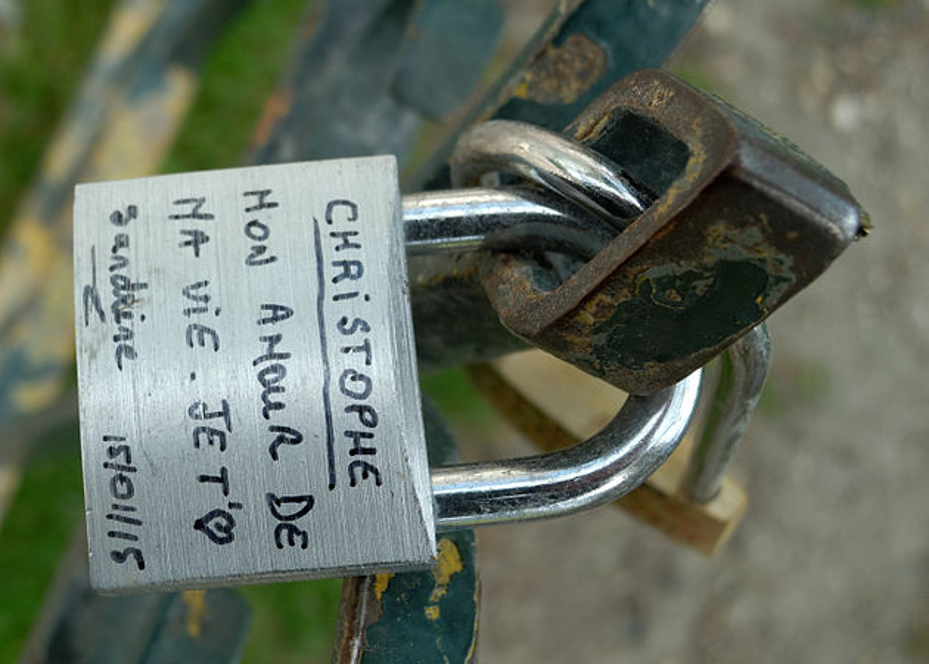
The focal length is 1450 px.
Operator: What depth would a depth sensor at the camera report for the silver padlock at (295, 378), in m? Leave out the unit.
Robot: 0.17
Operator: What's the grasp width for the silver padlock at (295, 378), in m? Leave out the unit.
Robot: 0.05
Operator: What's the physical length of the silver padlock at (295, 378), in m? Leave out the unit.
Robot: 0.07
